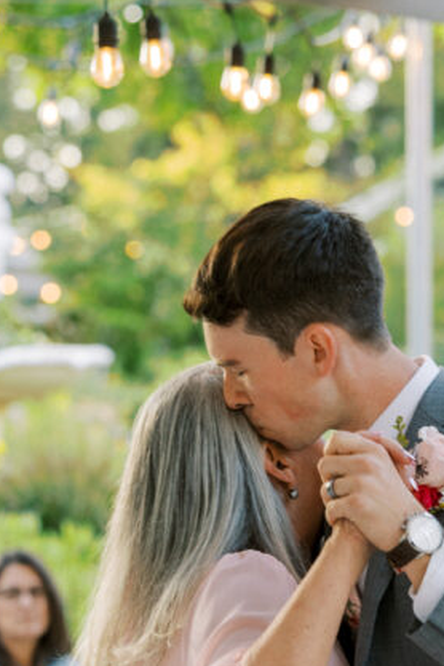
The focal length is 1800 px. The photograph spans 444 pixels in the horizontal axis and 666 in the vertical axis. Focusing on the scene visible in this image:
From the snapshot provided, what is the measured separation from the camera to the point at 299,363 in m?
2.46

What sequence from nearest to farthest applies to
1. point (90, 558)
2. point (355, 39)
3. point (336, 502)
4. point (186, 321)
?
point (336, 502), point (355, 39), point (90, 558), point (186, 321)

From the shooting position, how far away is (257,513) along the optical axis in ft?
8.01

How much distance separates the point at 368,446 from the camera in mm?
2194

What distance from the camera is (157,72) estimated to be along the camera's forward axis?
14.5ft

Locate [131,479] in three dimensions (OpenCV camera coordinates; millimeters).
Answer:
(-126, 205, 2508)

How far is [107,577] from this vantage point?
2.50 m

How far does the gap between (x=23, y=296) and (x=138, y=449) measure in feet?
58.5

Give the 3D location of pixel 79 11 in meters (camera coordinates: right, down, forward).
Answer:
(-0.89, -1.99, 11.49)

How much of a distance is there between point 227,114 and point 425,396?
57.2 feet

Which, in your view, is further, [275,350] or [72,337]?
[72,337]

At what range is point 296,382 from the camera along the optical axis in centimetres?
246

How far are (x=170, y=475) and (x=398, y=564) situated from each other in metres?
0.43

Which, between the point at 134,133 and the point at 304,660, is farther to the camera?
the point at 134,133

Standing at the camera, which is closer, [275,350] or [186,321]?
[275,350]

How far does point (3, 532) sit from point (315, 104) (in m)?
4.02

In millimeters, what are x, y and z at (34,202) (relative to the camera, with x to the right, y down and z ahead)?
(-3759, -2608, 36586)

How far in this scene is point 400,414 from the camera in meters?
2.50

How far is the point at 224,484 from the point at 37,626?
3.34 meters

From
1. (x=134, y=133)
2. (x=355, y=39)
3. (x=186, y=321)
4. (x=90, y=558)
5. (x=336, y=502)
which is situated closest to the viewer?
(x=336, y=502)

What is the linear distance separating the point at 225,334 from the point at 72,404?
8.99 metres

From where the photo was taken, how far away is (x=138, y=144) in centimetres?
3056

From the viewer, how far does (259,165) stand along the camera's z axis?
64.2ft
